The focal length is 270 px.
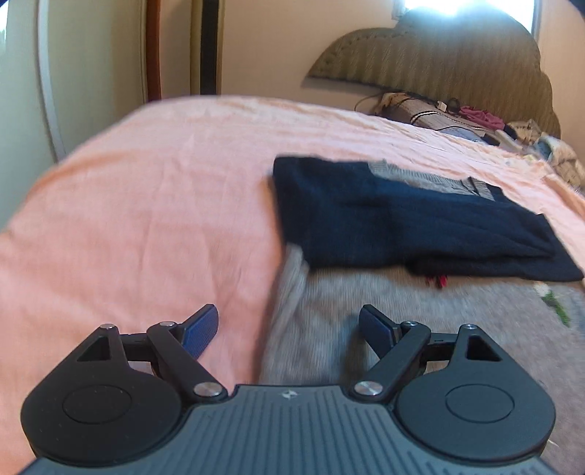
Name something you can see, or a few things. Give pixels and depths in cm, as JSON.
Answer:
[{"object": "pink bedsheet", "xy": [145, 201], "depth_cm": 22.3}, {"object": "grey knitted garment", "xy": [329, 323], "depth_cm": 15.1}, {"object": "headboard", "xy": [439, 66], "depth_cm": 102.7}]

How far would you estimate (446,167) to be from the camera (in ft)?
1.226

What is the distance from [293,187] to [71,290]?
19.8cm

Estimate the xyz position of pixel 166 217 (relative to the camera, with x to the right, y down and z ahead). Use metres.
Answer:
(-0.101, -0.021, 0.210)

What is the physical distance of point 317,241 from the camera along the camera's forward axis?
19.0cm

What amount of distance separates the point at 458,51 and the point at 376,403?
1634 millimetres

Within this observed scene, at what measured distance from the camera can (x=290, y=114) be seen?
0.464 meters

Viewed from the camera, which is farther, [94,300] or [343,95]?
[343,95]

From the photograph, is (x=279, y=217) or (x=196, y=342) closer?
(x=196, y=342)

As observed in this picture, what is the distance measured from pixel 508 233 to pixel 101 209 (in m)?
0.420

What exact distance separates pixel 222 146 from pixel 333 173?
0.503ft

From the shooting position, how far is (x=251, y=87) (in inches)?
44.74

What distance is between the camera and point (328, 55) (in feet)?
3.378

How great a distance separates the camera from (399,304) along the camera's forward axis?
0.166 metres

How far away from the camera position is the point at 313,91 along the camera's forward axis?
1.164 m

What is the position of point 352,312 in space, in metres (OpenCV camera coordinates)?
(0.039, 0.042, 0.158)

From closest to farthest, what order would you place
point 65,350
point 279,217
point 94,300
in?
point 65,350, point 94,300, point 279,217

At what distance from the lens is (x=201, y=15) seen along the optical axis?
0.720 m
